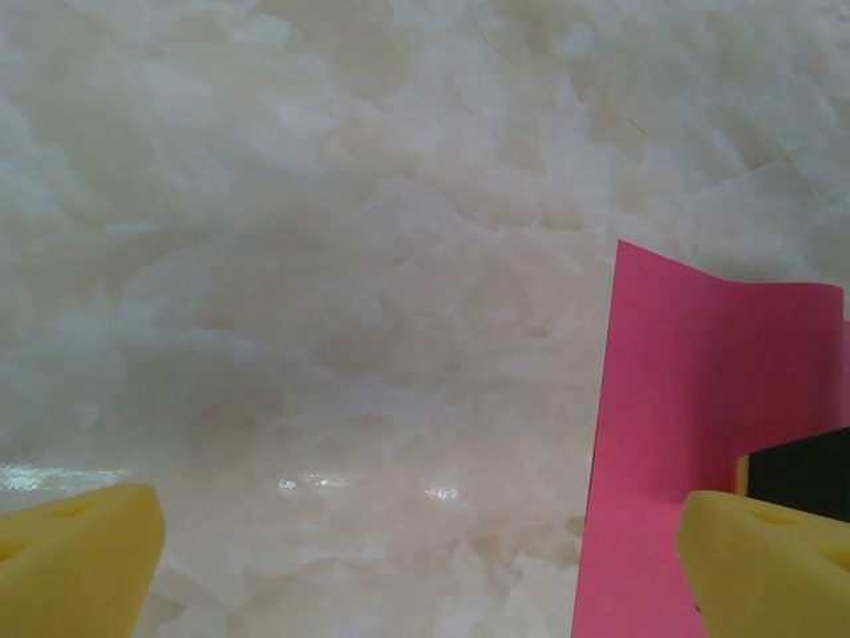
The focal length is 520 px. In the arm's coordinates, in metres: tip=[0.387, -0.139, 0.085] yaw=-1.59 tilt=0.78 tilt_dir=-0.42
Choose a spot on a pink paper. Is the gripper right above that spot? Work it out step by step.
Pink paper: at (724, 368)
Spot straight below the gripper: (334, 490)
Error right in the image ≈ 0.160 m
Error up in the image ≈ 0.046 m
Image right, in the arm's axes = (cos(yaw), sin(yaw)) = (cos(-1.59), sin(-1.59)) = (-0.019, -1.000)
Image up, in the arm's axes = (-sin(yaw), cos(yaw)) = (1.000, -0.019)
Move = error right × image right + error up × image up = 0.160 × (-0.019, -1.000) + 0.046 × (1.000, -0.019) = (0.043, -0.161) m
Goal = tip + move = (0.387, -0.139) + (0.043, -0.161) = (0.430, -0.300) m
Distance to move = √(0.043² + (-0.161)²) = 0.167 m
Lined up (within 0.02 m)? 0.167 ≥ 0.02, so no
